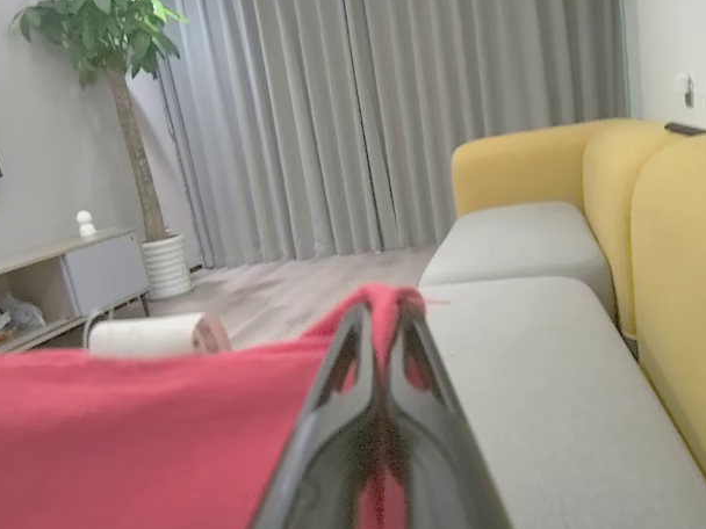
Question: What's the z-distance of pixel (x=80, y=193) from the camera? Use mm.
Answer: The depth is 3222mm.

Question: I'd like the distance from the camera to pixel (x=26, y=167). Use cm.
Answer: Depth: 291.0cm.

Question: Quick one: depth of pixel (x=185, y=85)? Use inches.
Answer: Its depth is about 157.2in.

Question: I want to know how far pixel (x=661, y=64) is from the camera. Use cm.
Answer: About 225.4cm.

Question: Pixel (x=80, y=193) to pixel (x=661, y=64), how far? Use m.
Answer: Roughly 2.947m in a straight line.

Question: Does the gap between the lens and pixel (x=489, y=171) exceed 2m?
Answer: yep

